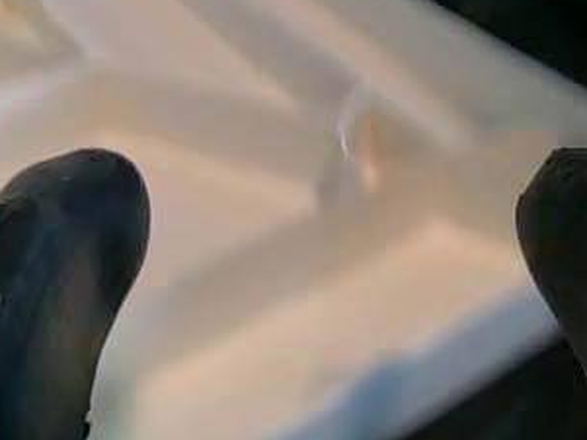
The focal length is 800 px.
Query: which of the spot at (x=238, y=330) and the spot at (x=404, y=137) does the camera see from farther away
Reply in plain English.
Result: Of the spot at (x=238, y=330) and the spot at (x=404, y=137), the one with the larger depth is the spot at (x=404, y=137).
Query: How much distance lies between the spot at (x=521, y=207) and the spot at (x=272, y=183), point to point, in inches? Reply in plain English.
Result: Taking depth into account, the spot at (x=521, y=207) and the spot at (x=272, y=183) are 6.7 inches apart.
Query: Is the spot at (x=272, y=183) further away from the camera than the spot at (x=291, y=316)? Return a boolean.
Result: True
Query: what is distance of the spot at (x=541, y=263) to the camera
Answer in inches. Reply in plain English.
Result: Along the camera's viewing axis, the spot at (x=541, y=263) is 4.0 inches out.
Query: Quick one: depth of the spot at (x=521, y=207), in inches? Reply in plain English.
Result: Measured from the camera, the spot at (x=521, y=207) is 4.2 inches away.
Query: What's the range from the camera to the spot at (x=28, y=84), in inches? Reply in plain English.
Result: The camera is separated from the spot at (x=28, y=84) by 11.7 inches.
